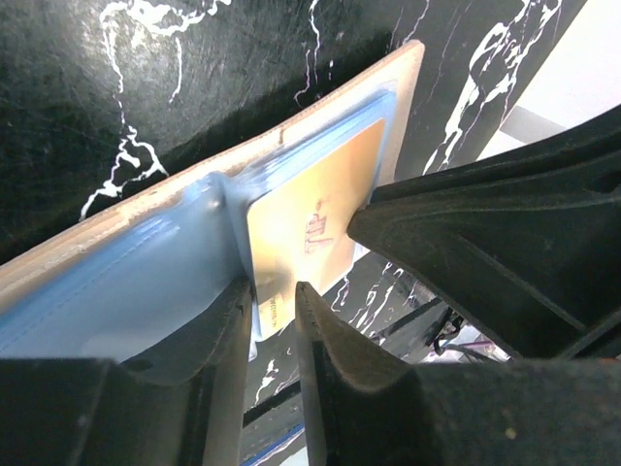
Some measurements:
### Depth-wise, which is further back, the spot at pixel (501, 98) or the spot at pixel (411, 30)?
spot at pixel (501, 98)

### Could you work out the distance between the spot at pixel (343, 140) and the spot at pixel (501, 98)? In centimeters, please. Digits only.
12.9

### What's the camera depth reading for the spot at pixel (519, 295)? In centimeters, please. Digits only.
14.0

### What's the camera-distance offset of the spot at pixel (547, 129) beyond the spot at pixel (362, 145)? In centimeters, please. Digits only.
8.2

### Can you estimate how far the spot at pixel (547, 129) is from the spot at pixel (411, 30)? In centimeters, please. Digits only.
11.7

